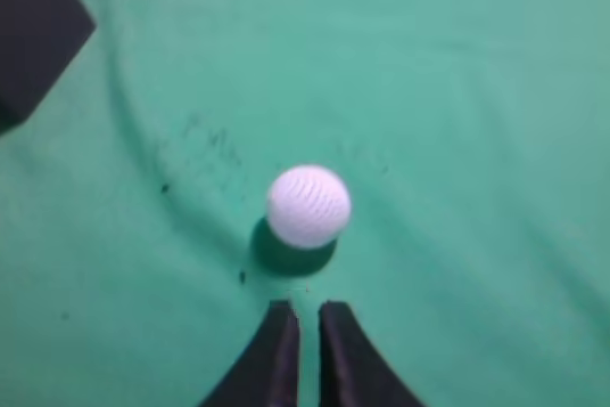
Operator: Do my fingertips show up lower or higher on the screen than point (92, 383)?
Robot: Higher
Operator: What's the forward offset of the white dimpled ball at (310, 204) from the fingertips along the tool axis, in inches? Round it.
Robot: ~5 in
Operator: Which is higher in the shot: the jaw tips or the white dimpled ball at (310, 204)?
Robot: The white dimpled ball at (310, 204)
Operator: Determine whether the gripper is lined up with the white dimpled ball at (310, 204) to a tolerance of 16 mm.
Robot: No
